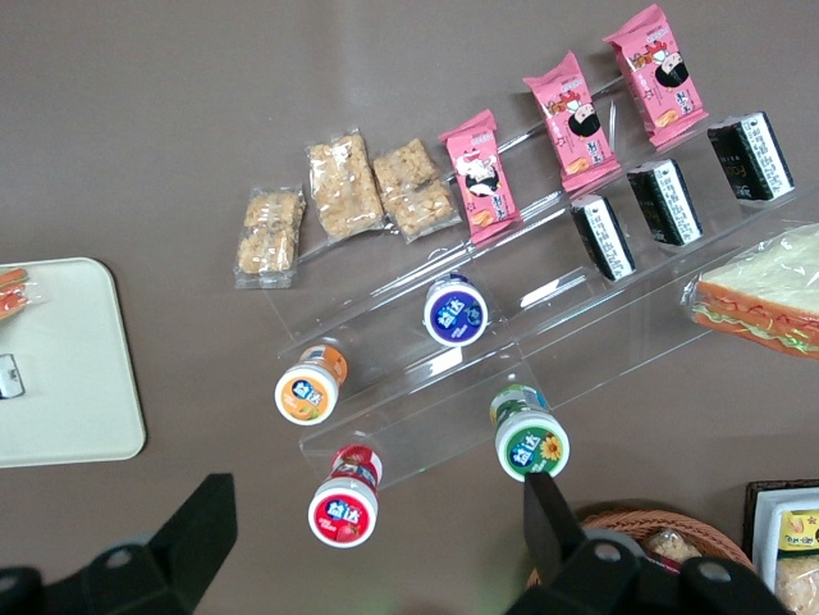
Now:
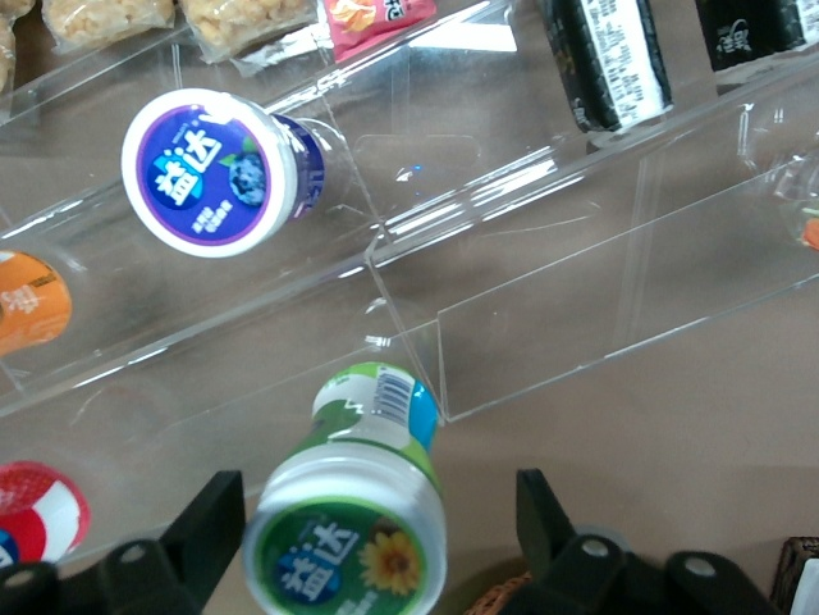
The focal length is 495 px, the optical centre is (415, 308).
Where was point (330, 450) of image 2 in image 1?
[526, 412]
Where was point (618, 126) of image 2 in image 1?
[614, 279]
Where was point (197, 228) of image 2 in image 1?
[453, 336]
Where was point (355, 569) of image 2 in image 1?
[538, 451]
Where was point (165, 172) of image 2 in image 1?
[442, 316]
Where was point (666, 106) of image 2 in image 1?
[633, 270]
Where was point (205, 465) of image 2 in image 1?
[435, 440]
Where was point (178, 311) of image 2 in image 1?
[370, 368]
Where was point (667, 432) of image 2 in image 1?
[663, 420]
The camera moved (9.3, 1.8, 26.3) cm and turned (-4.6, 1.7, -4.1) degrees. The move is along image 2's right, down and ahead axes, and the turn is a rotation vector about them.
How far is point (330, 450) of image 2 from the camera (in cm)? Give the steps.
Match in image 1: (526, 412)
Lens distortion: small
Without the rotation = (526, 412) rotated by (4.6, -1.7, 4.1) degrees = (503, 378)
Disparity in x = 503 - 330 = 173 px
Pixels from centre = 503 - 415 = 88 px
Depth = (focal length · move right - pixels from centre · move ahead) / disparity = (495 · 9.3 - 88 · 26.3) / 173 = (4603.5 - 2314.4) / 173 = 2289.1 / 173 = 13.2 cm
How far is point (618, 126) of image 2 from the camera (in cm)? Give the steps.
Match in image 1: (614, 279)
Lens distortion: small
Without the rotation = (614, 279) rotated by (4.6, -1.7, 4.1) degrees = (601, 253)
Disparity in y = 253 - 126 = 127 px
Pixels from centre = 253 - 308 = -55 px
Depth = (focal length · move down - pixels from centre · move ahead) / disparity = (495 · 1.8 - (-55) · 26.3) / 127 = (891 - (-1446.5)) / 127 = 2337.5 / 127 = 18.4 cm
